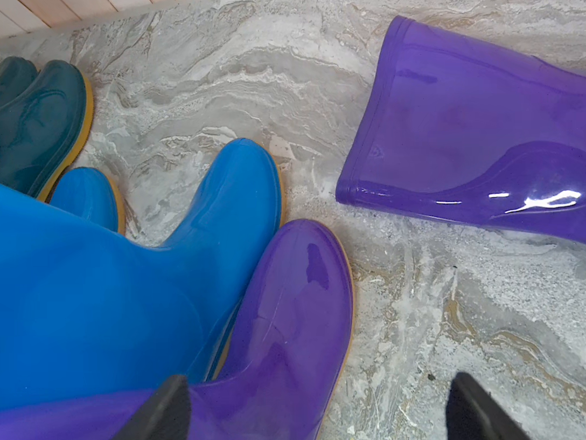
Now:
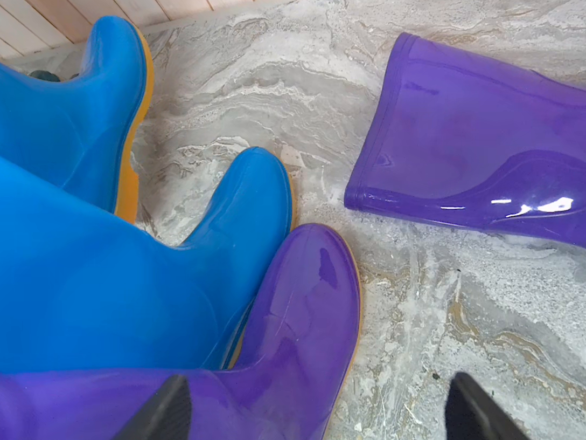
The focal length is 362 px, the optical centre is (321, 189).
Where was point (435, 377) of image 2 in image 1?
[431, 378]
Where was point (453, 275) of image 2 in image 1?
[449, 272]
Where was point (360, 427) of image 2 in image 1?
[353, 430]
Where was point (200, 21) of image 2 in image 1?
[183, 3]
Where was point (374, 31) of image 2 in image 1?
[366, 14]
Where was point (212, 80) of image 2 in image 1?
[197, 67]
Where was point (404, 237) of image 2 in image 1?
[399, 232]
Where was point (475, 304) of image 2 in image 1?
[472, 303]
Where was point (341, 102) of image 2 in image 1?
[332, 90]
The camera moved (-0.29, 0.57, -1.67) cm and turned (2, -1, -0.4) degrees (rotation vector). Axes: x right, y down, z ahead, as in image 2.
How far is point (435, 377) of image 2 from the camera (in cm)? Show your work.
Same point in image 1: (431, 378)
Lens distortion: small, but non-square pixels can throw off triangulation
Estimated depth ~ 29.2 cm
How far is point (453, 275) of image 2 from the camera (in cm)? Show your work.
Same point in image 1: (449, 272)
Lens distortion: small
Corrected for the turn = (449, 272) rotated by (-2, 1, 0.4) degrees = (457, 287)
Shift in y = 287 - 275 = 12 px
Pixels from centre = 287 - 189 = 98 px
Depth = (focal length * move down - pixels from centre * move ahead) / shift = (362 * 0.57 - 98 * (-1.67)) / 12 = (206.34 - (-163.66)) / 12 = 370 / 12 = 30.8 cm
